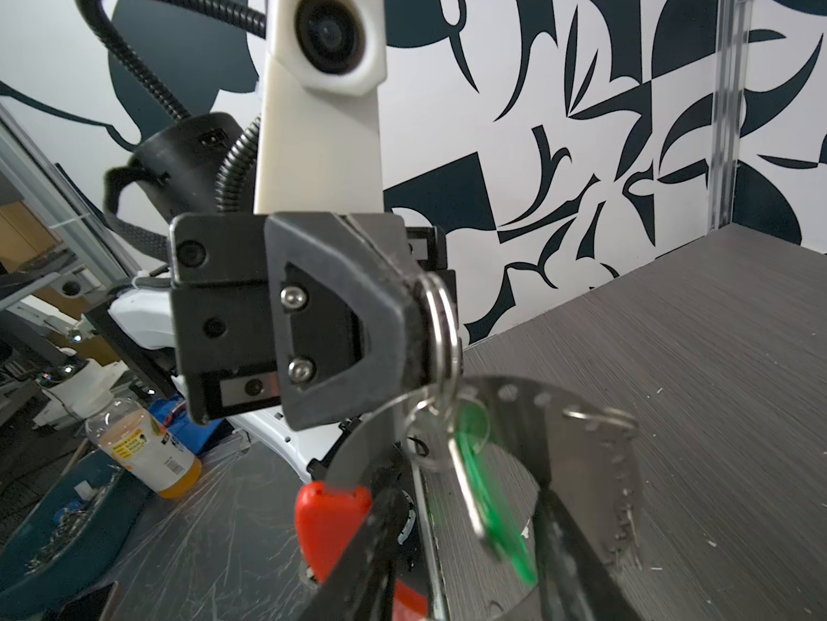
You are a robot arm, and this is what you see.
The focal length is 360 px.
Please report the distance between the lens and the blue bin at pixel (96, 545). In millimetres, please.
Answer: 506 millimeters
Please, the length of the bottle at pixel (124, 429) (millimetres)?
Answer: 170 millimeters
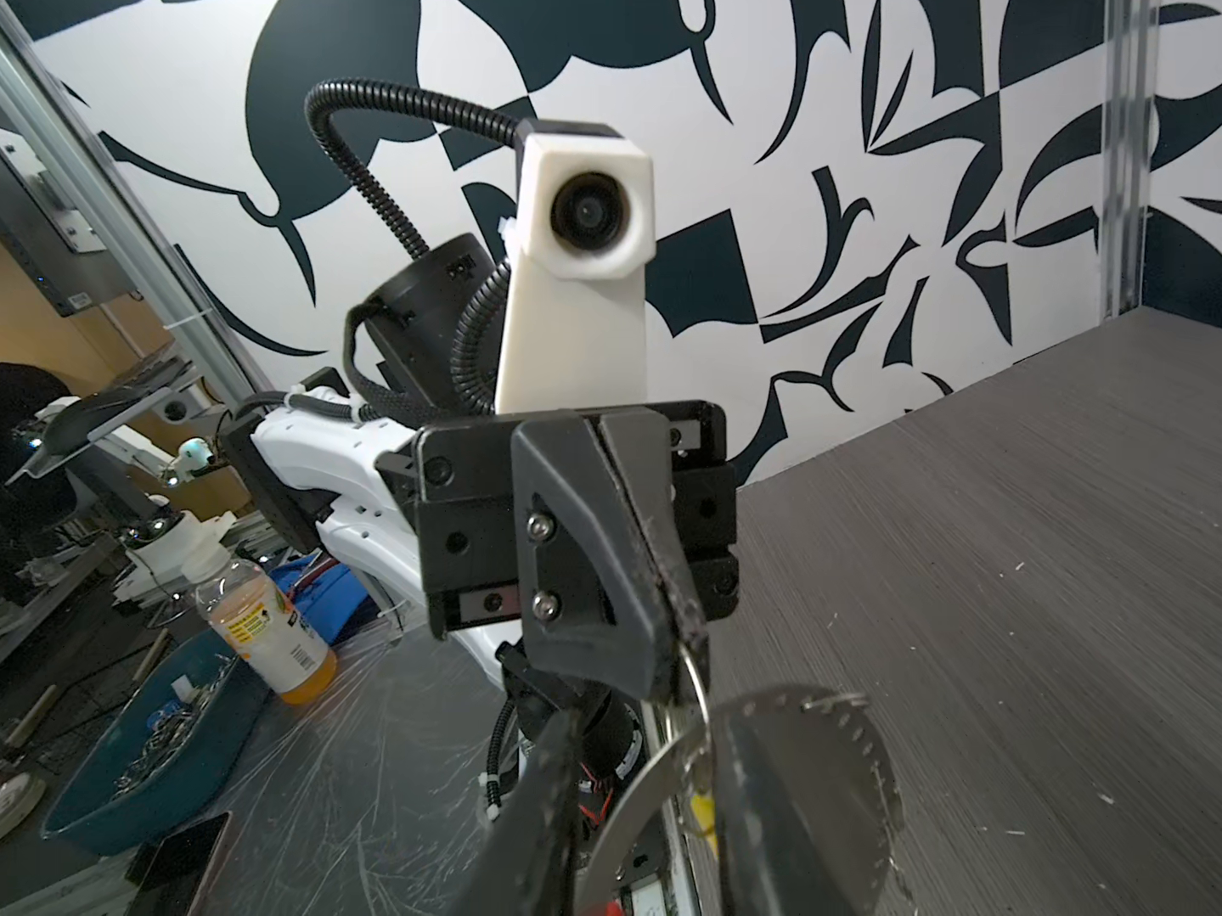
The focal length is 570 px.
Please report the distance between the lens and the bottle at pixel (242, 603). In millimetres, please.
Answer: 607 millimeters
